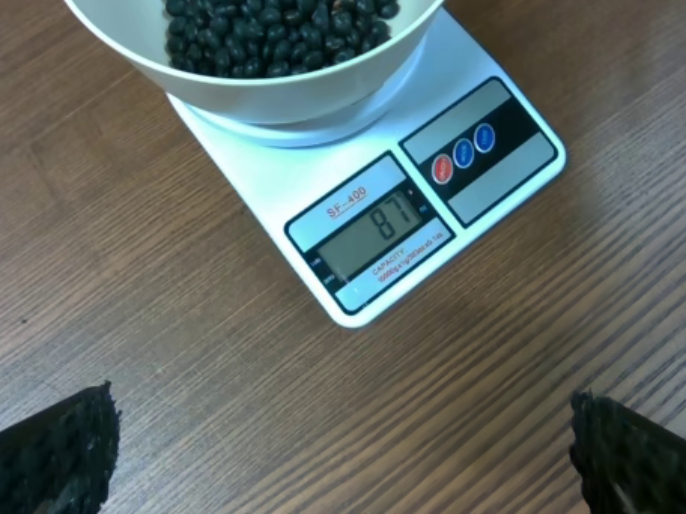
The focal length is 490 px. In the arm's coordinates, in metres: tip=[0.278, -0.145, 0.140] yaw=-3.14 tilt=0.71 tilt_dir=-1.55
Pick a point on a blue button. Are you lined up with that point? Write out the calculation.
Blue button: pixel (483, 133)
Going straight down, the gripper lands at: (358, 391)
Error right in the image ≈ 0.063 m
Error up in the image ≈ 0.130 m
Image right, in the arm's axes = (cos(yaw), sin(yaw)) = (cos(-3.14), sin(-3.14)) = (-1.000, -0.002)
Image up, in the arm's axes = (-sin(yaw), cos(yaw)) = (0.002, -1.000)
Move = error right · image right + error up · image up = 0.063 · (-1.000, -0.002) + 0.130 · (0.002, -1.000) = (-0.063, -0.130) m
New position = tip + move = (0.278, -0.145) + (-0.063, -0.130) = (0.215, -0.275) m
Length of the move = √((-0.063)² + (-0.130)²) = 0.144 m
Lined up (within 0.02 m)? 0.144 ≥ 0.02, so no
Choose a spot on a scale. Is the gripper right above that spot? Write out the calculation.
Scale: pixel (376, 185)
Going straight down, the gripper lands at: (358, 391)
Error right in the image ≈ 0.008 m
Error up in the image ≈ 0.100 m
Image right, in the arm's axes = (cos(yaw), sin(yaw)) = (cos(-3.14), sin(-3.14)) = (-1.000, -0.002)
Image up, in the arm's axes = (-sin(yaw), cos(yaw)) = (0.002, -1.000)
Move = error right · image right + error up · image up = 0.008 · (-1.000, -0.002) + 0.100 · (0.002, -1.000) = (-0.008, -0.100) m
New position = tip + move = (0.278, -0.145) + (-0.008, -0.100) = (0.270, -0.245) m
Length of the move = √((-0.008)² + (-0.100)²) = 0.100 m
Lined up (within 0.02 m)? 0.100 ≥ 0.02, so no
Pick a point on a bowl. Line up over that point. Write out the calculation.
Bowl: pixel (116, 2)
Going straight down, the gripper lands at: (358, 391)
Error right in the image ≈ -0.109 m
Error up in the image ≈ 0.165 m
Image right, in the arm's axes = (cos(yaw), sin(yaw)) = (cos(-3.14), sin(-3.14)) = (-1.000, -0.002)
Image up, in the arm's axes = (-sin(yaw), cos(yaw)) = (0.002, -1.000)
Move = error right · image right + error up · image up = -0.109 · (-1.000, -0.002) + 0.165 · (0.002, -1.000) = (0.109, -0.165) m
New position = tip + move = (0.278, -0.145) + (0.109, -0.165) = (0.387, -0.310) m
Length of the move = √(0.109² + (-0.165)²) = 0.198 m
Lined up before moving (within 0.02 m)? 0.198 ≥ 0.02, so no
